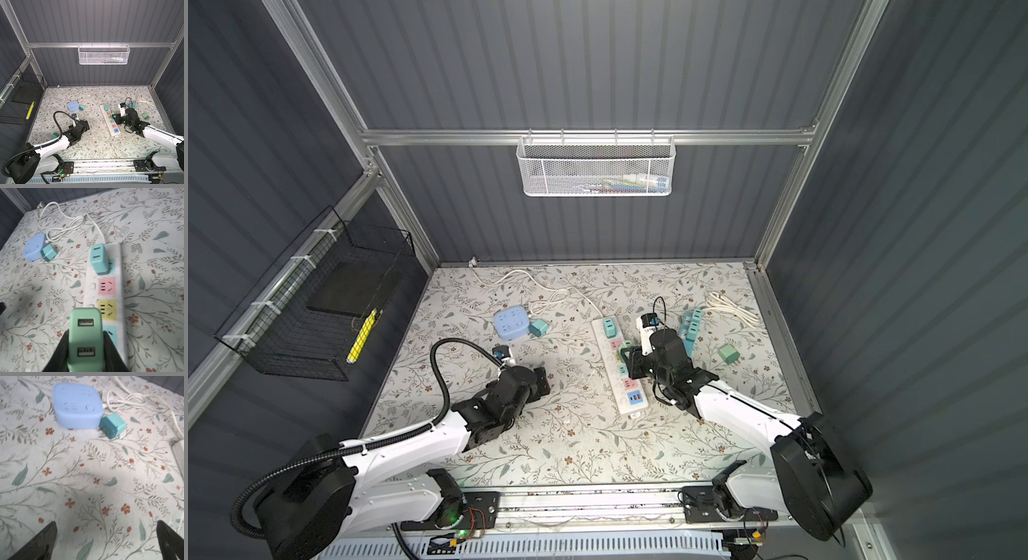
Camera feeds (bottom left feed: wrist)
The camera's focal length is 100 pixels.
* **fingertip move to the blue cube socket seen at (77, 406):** left: 5.5 centimetres, up: 9.8 centimetres, forward: 17.0 centimetres
